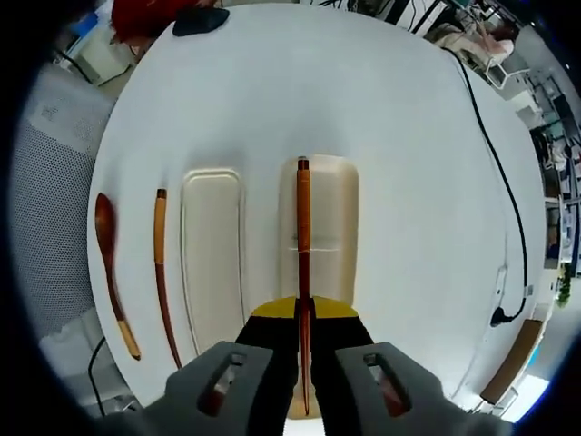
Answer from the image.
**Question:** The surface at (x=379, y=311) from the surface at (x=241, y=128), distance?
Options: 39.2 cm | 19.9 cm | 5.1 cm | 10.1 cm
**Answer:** 19.9 cm

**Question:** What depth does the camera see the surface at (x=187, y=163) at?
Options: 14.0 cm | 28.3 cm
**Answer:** 14.0 cm

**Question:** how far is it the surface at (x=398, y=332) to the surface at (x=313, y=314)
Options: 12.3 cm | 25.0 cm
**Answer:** 12.3 cm

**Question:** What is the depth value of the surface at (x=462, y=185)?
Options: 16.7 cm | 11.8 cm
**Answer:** 16.7 cm

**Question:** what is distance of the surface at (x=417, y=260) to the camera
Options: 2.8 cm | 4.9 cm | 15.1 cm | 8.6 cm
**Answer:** 15.1 cm

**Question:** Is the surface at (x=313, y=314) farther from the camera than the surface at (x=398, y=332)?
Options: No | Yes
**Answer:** No

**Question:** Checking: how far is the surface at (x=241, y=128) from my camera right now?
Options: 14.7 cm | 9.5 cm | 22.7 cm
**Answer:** 14.7 cm

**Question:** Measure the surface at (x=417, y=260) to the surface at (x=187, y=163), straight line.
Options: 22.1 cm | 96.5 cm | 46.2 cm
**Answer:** 22.1 cm

